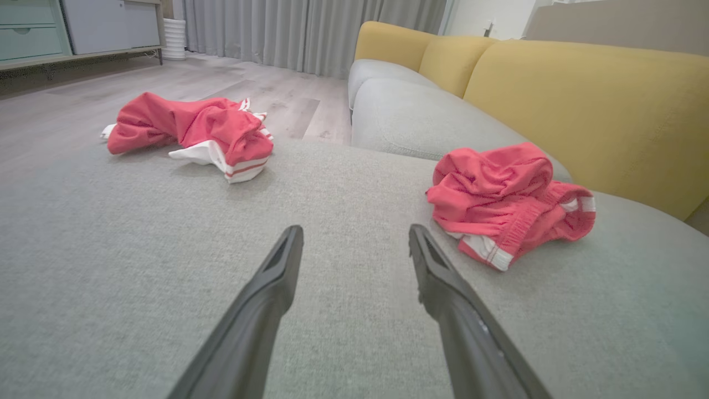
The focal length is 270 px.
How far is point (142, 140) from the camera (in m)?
0.306
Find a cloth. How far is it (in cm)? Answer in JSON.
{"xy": [222, 134], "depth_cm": 28.8}
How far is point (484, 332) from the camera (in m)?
0.063
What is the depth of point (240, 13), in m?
3.094
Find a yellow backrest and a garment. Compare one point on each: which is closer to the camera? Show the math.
Yellow backrest: at (606, 104), depth ~ 69.2 cm
Garment: at (505, 209), depth ~ 23.7 cm
Compare the depths: 23.7 < 69.2
Closer to the camera: garment
